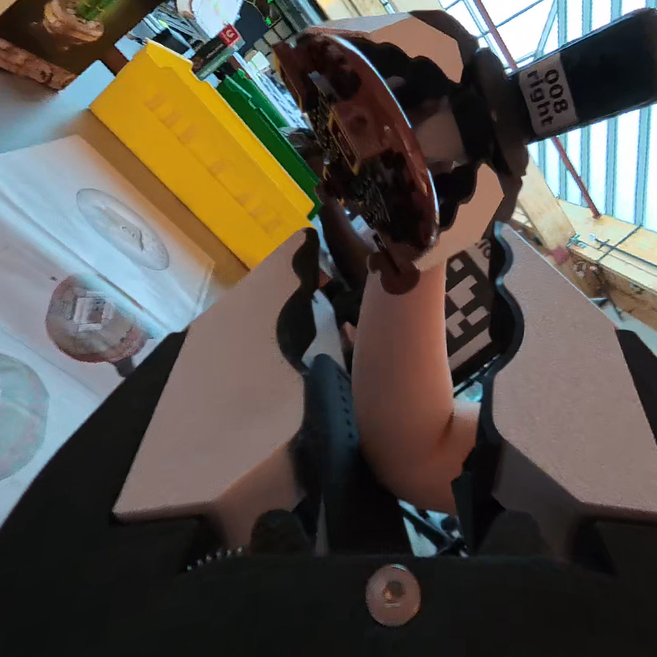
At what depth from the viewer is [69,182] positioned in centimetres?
40.2

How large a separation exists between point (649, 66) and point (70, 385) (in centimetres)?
32.9

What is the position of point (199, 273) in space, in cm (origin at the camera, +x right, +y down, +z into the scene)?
(-12.1, -6.0, 49.4)

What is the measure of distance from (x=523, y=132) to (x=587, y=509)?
0.813ft

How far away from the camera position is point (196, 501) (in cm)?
7.1

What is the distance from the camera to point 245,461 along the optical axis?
0.243 ft

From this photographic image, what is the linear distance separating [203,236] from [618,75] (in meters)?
0.47

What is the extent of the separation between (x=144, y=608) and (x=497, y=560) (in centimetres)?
3.9

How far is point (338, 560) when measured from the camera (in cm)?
5.8

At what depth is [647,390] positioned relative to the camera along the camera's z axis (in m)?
0.07

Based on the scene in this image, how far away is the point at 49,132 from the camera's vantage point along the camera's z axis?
0.43 metres

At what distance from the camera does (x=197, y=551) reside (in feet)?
0.22

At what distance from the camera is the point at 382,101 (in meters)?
0.12

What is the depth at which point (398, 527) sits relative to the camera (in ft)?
1.37

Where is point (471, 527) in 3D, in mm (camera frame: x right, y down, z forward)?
(93, 121, 294)

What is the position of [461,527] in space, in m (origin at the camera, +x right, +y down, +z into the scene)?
(0.092, 0.128, 0.314)
